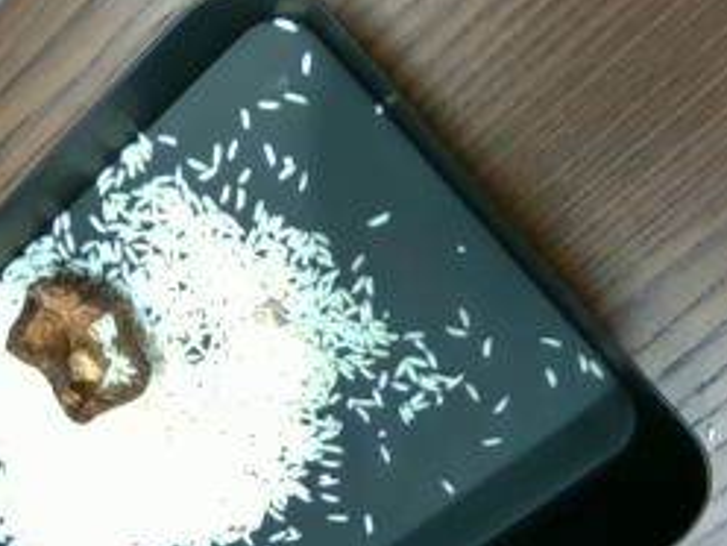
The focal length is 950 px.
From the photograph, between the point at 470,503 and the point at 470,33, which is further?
the point at 470,503

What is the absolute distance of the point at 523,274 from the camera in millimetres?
279

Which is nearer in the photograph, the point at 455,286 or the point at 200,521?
the point at 455,286

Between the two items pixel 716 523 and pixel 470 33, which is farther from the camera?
pixel 716 523

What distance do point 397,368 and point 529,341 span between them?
3.9 cm

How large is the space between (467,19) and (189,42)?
7.5 cm

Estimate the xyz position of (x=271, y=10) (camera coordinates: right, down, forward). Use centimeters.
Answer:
(-2.6, -7.0, 26.0)

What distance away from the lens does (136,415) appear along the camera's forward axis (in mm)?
295

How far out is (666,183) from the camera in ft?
0.895

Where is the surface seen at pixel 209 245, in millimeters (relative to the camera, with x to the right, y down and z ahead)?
(-46, -8, 279)

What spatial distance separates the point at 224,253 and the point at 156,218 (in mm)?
22

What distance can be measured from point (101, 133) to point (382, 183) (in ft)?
0.268

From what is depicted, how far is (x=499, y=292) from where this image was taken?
28.0 cm

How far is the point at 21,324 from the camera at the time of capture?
0.267m

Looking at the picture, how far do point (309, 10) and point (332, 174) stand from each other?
1.75 inches

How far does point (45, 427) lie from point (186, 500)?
5.2 cm

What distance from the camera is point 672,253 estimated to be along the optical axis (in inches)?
10.96

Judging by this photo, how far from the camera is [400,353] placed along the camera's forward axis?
28.6 cm

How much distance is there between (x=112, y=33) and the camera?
267 millimetres

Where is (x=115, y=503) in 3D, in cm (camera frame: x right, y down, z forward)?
(-8.2, 7.6, 30.5)

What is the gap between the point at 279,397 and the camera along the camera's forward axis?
0.955ft
